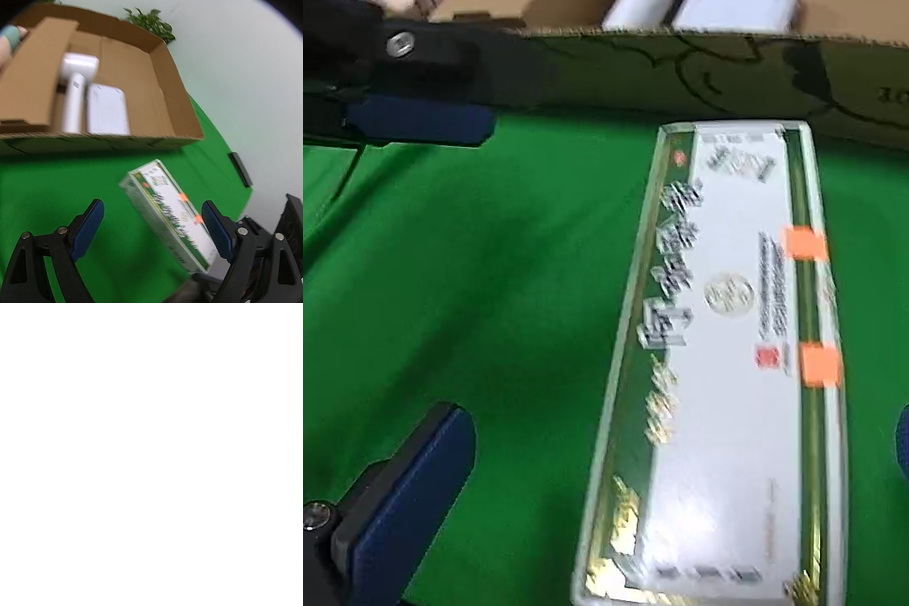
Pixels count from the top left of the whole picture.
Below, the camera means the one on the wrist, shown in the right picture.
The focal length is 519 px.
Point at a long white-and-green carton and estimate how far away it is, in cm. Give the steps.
Pixel: (725, 369)
Opposite edges: (611, 368), (845, 382)
Size in the image = sqrt((845 - 611)^2 + (382 - 368)^2) = 234 px
Physical size ≈ 7.2 cm
Depth = focal length * physical size / size in the image = 519 * 7.2 / 234 = 16.0 cm
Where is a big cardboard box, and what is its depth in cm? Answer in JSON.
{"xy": [851, 92], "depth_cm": 21.6}
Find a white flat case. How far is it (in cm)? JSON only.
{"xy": [738, 0], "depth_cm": 28.7}
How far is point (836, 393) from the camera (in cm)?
14.1
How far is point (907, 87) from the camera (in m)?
0.20
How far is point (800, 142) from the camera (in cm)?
21.0
